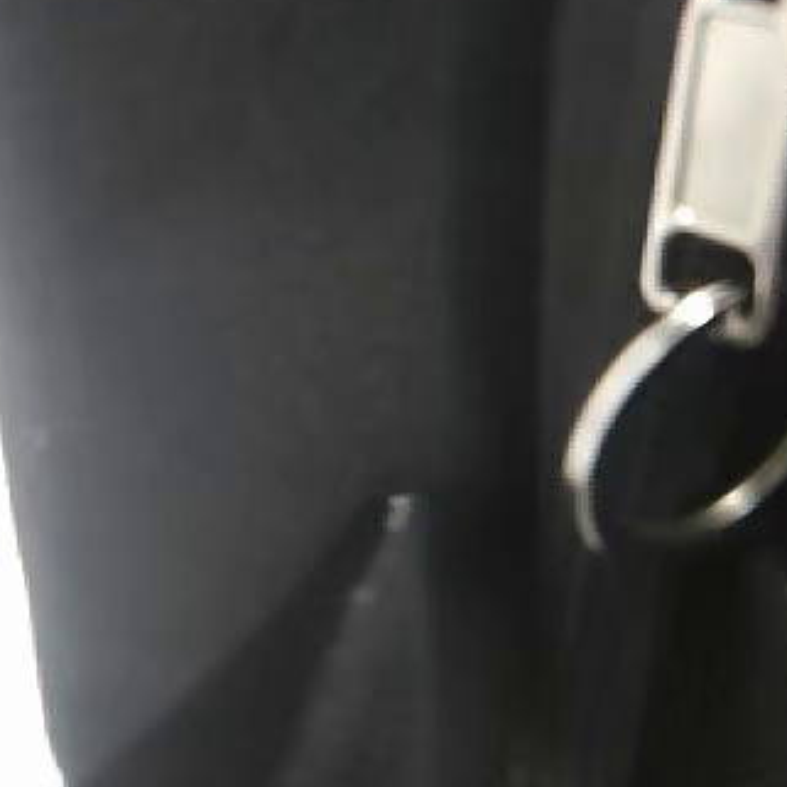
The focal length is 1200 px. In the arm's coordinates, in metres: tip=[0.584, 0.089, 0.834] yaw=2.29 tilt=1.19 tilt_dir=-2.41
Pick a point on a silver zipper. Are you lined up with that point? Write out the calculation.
Silver zipper: at (746, 77)
Spot straight below the gripper: (578, 588)
Error right in the picture ≈ 0.013 m
Error up in the picture ≈ 0.011 m
Picture right, in the arm's axes = (cos(yaw), sin(yaw)) = (cos(2.29), sin(2.29)) = (-0.659, 0.752)
Picture up, in the arm's axes = (-sin(yaw), cos(yaw)) = (-0.752, -0.659)
Move = error right × picture right + error up × picture up = 0.013 × (-0.659, 0.752) + 0.011 × (-0.752, -0.659) = (-0.017, 0.003) m
New position = tip + move = (0.584, 0.089) + (-0.017, 0.003) = (0.567, 0.092) m
Length of the move = √((-0.017)² + 0.003²) = 0.017 m
Lined up (within 0.02 m)? 0.017 < 0.02, so yes
